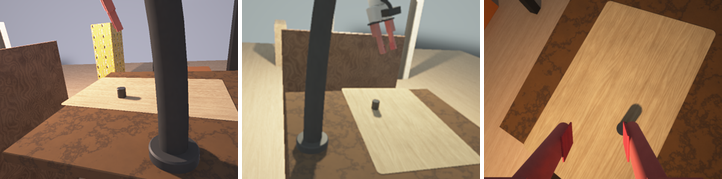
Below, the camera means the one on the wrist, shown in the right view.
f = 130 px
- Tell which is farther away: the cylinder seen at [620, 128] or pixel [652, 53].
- pixel [652, 53]
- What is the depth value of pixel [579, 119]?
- 36.1 centimeters
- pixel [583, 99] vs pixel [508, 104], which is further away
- pixel [508, 104]
